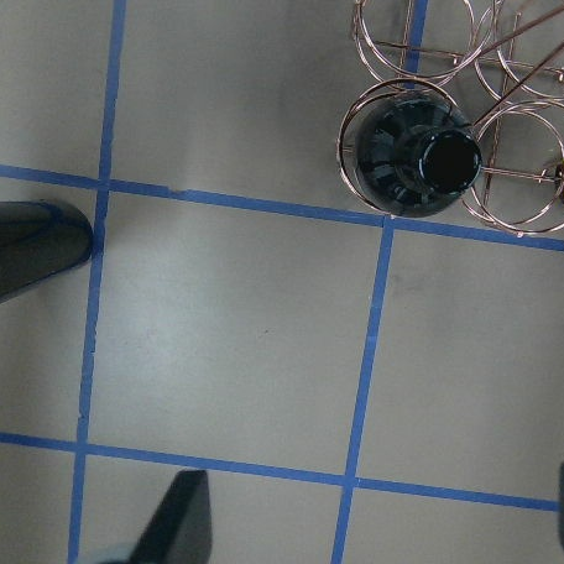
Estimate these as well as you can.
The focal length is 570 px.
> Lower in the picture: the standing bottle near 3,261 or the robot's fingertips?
The robot's fingertips
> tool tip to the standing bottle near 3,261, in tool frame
Left by 22.0 centimetres, up by 4.4 centimetres and forward by 19.9 centimetres
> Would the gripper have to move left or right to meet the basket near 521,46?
Right
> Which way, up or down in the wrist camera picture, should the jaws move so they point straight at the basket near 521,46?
Up
